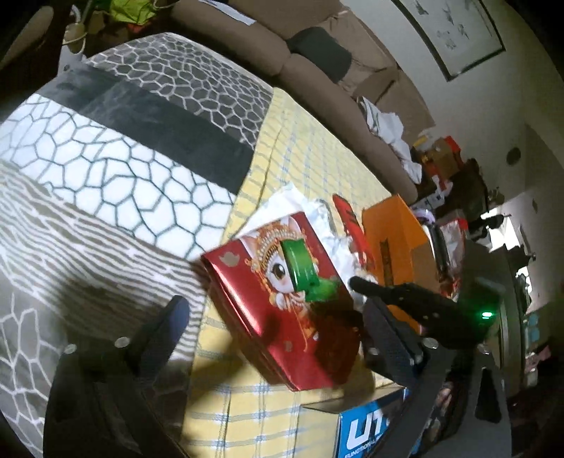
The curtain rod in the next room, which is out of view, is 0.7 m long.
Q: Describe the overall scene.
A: A black robotic gripper reaches towards a shiny red item with a green object on top, set on a checked cloth next to a patterned grey covering. A brown sofa stands behind, with boxes and assorted clutter off to the right. The view is tilted, and a pale wall shows at the upper right.
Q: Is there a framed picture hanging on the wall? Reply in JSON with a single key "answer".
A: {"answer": "yes"}
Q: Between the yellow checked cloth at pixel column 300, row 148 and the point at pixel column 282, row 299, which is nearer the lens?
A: the point at pixel column 282, row 299
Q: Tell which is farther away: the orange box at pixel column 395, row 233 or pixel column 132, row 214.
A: The orange box at pixel column 395, row 233 is further away.
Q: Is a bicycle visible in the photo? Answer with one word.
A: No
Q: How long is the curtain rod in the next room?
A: The curtain rod is 0.7 m long.
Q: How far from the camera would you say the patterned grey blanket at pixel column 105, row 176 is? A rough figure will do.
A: Its depth is about 150 millimeters.
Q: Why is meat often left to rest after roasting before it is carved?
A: Resting helps the meat hold on to its juices, so it stays moister when sliced.
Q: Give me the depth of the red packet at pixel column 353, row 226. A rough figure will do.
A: I'd say 369 millimeters.
